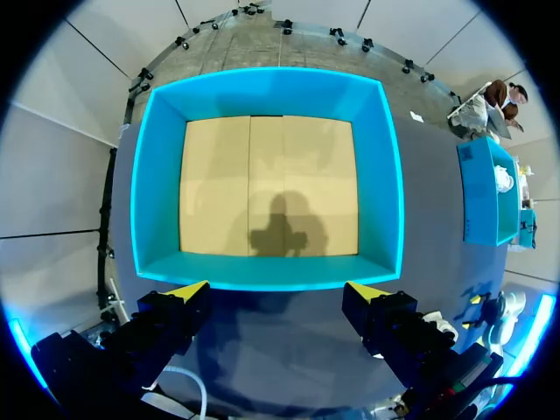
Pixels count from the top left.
Point <371, 115> lies at roughly 25.1 cm from the camera.
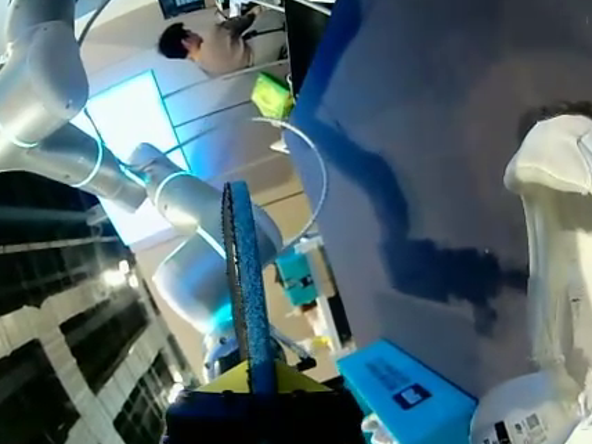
Point <459, 317> lies at roughly 35.6 cm from the camera.
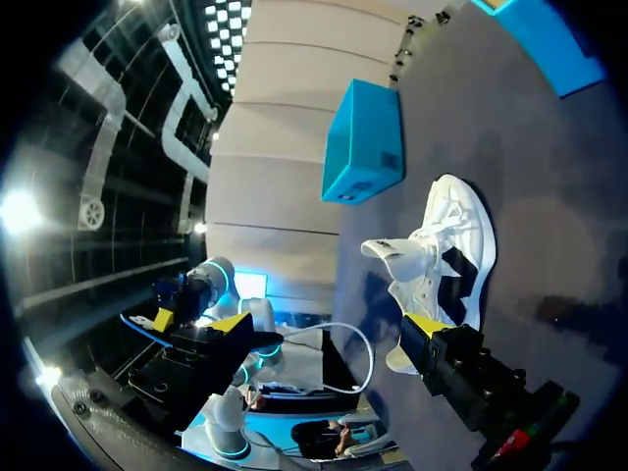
Point <321, 64> lies at roughly 165.9 cm from the camera.
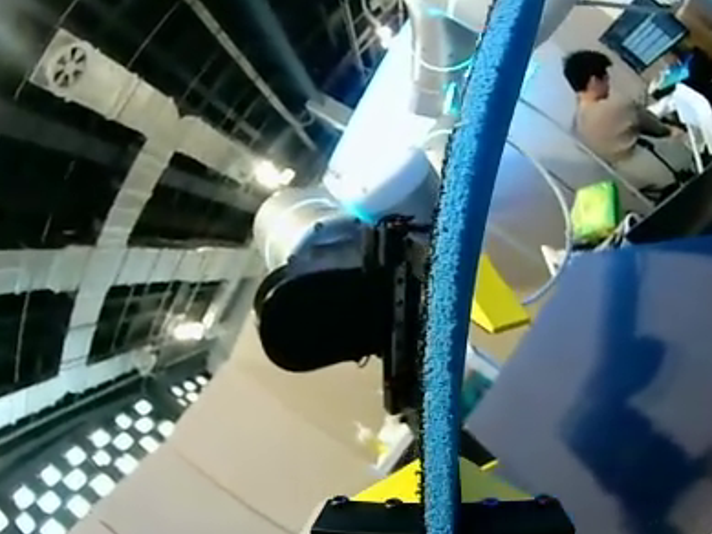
Point <517, 533> lies at roughly 6.1 cm from the camera.
